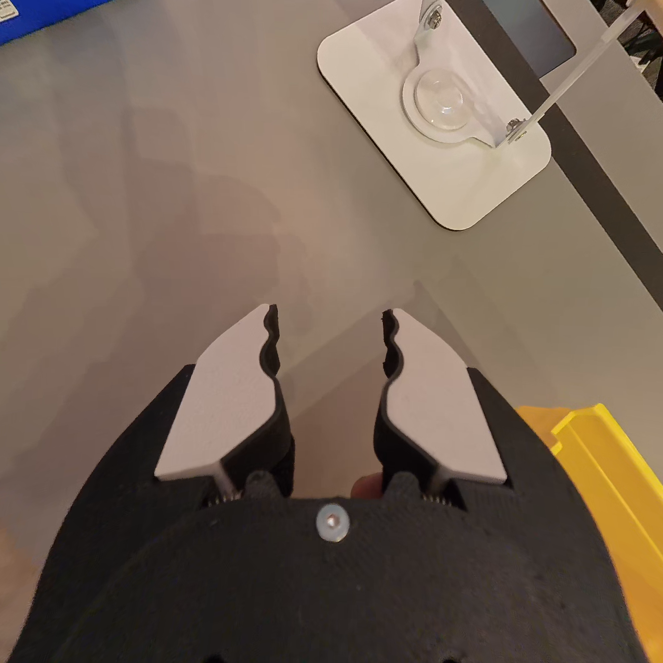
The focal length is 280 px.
Can you tell me which is farther away, point 222,162 or point 657,504?
point 222,162
Distance between point 222,162 and point 657,504 please
approx. 38.6 cm
Depth of the blue bin at 32,21 from the viewer?
approx. 22.0 cm
Which is further off, the grey table at 179,179 or the yellow bin at 609,484?
the grey table
depth check: point 636,52 vs point 2,643, which is farther
point 636,52
Quick one: depth of point 232,161?
approx. 24.3 cm
What is the true 3D distance from the yellow bin at 609,484 to the blue bin at 32,21?
approx. 54.3 cm
How far away does point 202,222 sit from the point where this was shot?
approx. 23.4 cm
